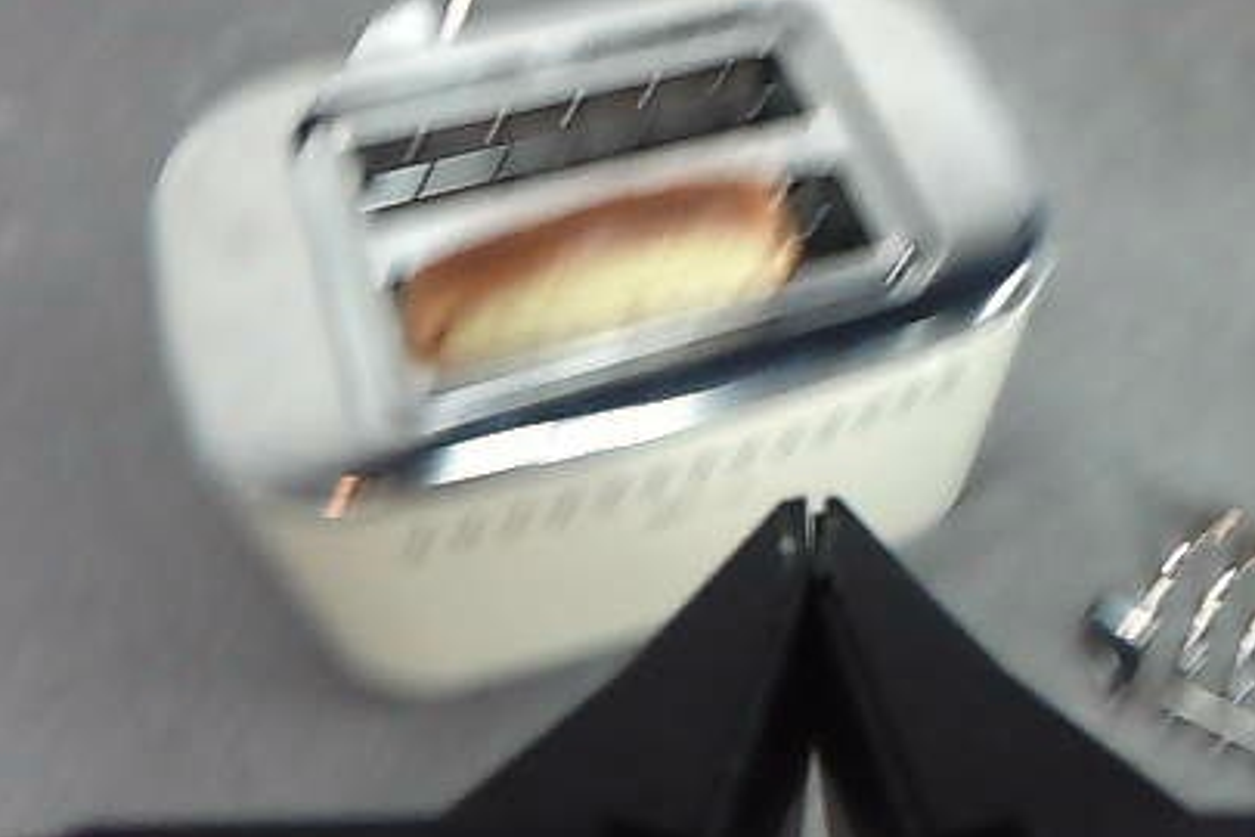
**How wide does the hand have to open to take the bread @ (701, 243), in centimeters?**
Close to 3.2 cm.

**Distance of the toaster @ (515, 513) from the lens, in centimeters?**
Depth: 37.5 cm.

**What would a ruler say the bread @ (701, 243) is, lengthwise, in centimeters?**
It comes to about 11.1 cm.

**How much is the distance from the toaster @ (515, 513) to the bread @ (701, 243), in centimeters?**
It comes to 8.7 cm.

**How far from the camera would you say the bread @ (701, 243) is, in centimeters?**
Roughly 38.2 cm.

